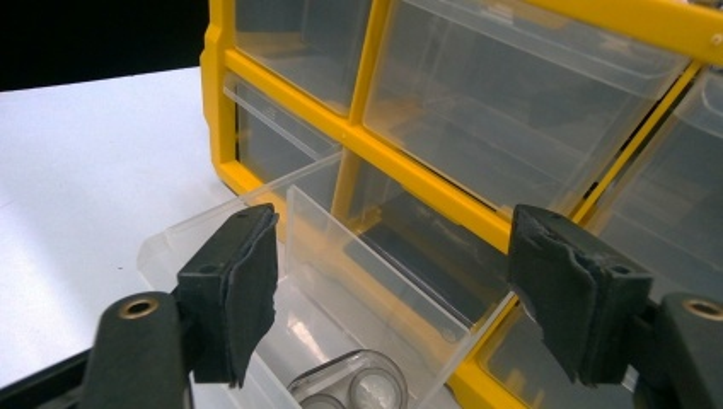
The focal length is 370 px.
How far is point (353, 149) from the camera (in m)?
0.211
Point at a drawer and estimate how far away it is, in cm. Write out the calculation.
Pixel: (515, 92)
Endpoints: (379, 62), (622, 143)
Apparent span = √((622 - 379)² + (143 - 62)²) = 256 px
True span ≈ 10.9 cm
Depth = focal length · true span / apparent span = 370 · 10.9 / 256 = 15.8 cm
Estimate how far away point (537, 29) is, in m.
0.129
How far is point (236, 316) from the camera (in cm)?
7.0
